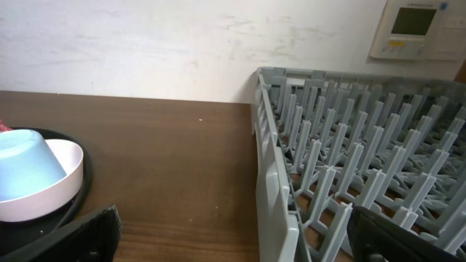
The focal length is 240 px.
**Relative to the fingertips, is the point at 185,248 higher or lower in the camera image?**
lower

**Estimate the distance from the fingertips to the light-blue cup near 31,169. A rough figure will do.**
282 mm

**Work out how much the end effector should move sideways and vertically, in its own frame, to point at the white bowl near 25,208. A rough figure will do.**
229 mm to the left and 116 mm down

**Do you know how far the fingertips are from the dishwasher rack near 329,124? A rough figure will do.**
379 mm

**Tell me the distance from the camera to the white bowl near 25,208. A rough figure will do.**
260 mm

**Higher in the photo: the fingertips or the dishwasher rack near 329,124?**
the dishwasher rack near 329,124

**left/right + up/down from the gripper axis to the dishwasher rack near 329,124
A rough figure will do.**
176 mm to the right and 97 mm down

